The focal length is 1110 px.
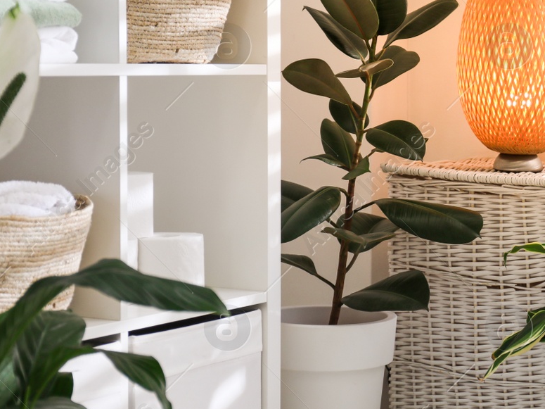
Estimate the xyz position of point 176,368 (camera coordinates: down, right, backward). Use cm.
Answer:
(31, -18, -211)

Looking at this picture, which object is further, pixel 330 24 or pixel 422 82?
pixel 422 82

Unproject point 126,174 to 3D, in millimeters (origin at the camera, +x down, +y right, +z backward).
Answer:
(-53, -261, -2029)

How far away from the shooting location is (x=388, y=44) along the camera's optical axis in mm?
2387

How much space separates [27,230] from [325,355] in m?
0.84

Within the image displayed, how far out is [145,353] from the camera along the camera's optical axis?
2071 millimetres

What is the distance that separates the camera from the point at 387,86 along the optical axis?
2.99 meters

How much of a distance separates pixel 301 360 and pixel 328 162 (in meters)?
0.43

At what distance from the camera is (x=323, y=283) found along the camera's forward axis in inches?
116

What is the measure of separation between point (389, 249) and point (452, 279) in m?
0.18

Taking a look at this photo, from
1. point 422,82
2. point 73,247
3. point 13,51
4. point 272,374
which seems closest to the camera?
point 13,51

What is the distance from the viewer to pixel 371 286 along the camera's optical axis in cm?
253

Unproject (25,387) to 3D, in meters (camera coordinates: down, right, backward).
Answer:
(0.22, -0.30, -1.38)

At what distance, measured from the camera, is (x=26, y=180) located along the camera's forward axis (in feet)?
6.62

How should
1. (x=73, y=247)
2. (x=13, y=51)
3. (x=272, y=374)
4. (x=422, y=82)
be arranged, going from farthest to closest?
(x=422, y=82) → (x=272, y=374) → (x=73, y=247) → (x=13, y=51)

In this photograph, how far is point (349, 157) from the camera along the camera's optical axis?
241 centimetres

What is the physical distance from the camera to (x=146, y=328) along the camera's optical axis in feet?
6.95

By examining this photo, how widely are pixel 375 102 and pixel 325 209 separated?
667 millimetres

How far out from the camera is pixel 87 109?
6.63 feet

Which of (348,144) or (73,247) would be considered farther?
(348,144)

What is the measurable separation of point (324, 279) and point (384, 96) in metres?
0.71

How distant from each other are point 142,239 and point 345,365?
22.7 inches

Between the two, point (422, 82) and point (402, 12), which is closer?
point (402, 12)
